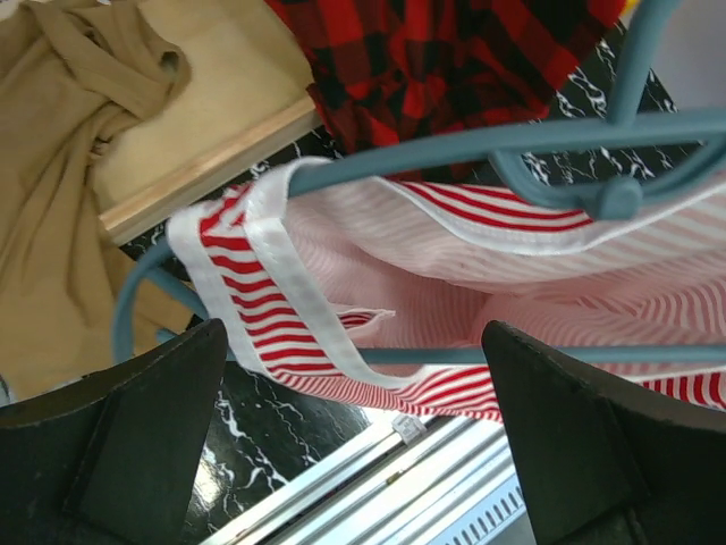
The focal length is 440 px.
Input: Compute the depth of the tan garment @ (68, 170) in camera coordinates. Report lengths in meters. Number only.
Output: 0.397
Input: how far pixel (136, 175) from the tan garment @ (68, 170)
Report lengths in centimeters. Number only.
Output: 6.8
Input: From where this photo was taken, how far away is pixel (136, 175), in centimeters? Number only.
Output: 45.6
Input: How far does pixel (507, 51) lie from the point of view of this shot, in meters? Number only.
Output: 0.397
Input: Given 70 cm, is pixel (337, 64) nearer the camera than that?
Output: yes
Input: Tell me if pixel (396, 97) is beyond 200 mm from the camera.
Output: yes
